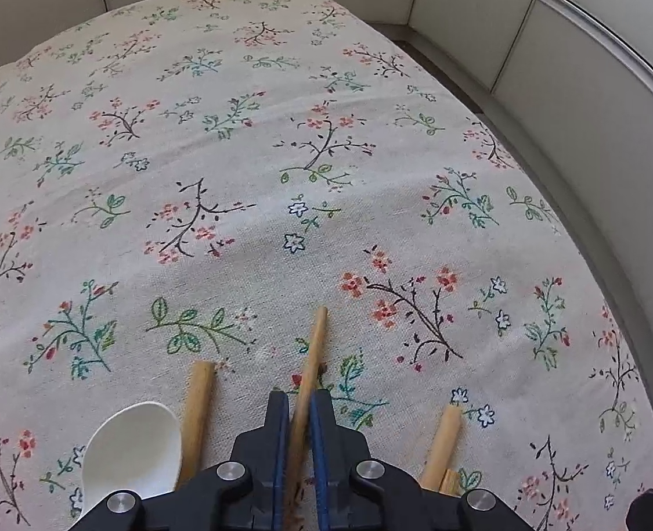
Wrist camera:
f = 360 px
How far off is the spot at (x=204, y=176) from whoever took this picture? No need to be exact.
18 centimetres
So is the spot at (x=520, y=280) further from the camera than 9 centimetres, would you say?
Yes
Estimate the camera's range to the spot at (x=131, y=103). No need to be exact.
21 centimetres
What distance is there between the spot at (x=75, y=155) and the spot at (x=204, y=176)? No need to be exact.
10 centimetres
